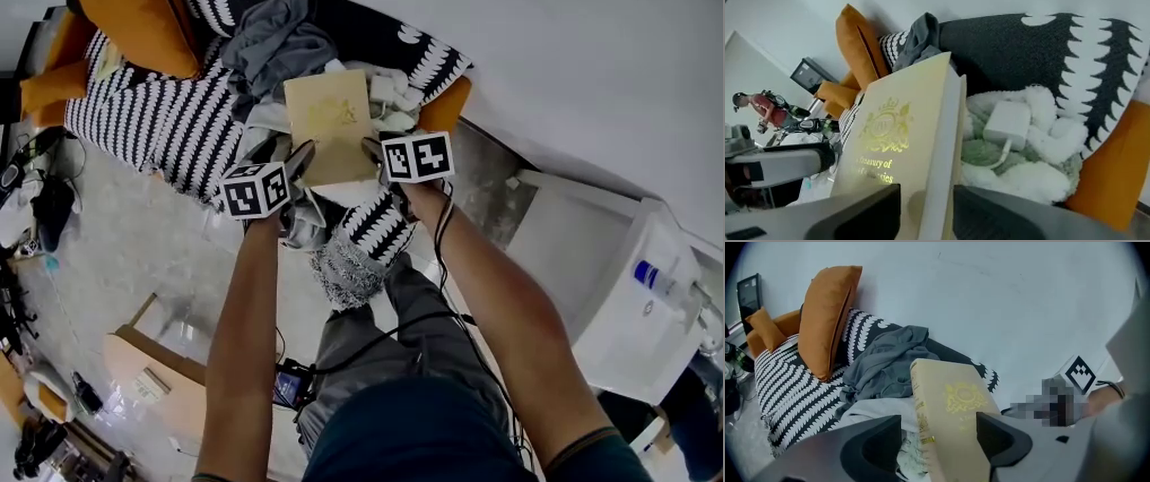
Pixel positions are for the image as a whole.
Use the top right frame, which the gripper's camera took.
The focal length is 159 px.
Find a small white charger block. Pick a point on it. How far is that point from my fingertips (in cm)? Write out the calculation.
Where the fingertips would meet: pixel (918, 184), depth ≈ 10.7 cm
Small white charger block: pixel (1008, 121), depth ≈ 17.8 cm
Forward = object depth − fingertip depth = 17.8 − 10.7 = 7.1 cm
Right of the fingertips ≈ 10.3 cm
Down from the fingertips ≈ -3.9 cm
Distance = √(forward² + right² + down²) = √(7.1² + 10.3² + (-3.9)²) = 13.1 cm
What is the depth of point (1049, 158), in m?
0.144
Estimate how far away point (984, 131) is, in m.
0.186
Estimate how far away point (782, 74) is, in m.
2.242
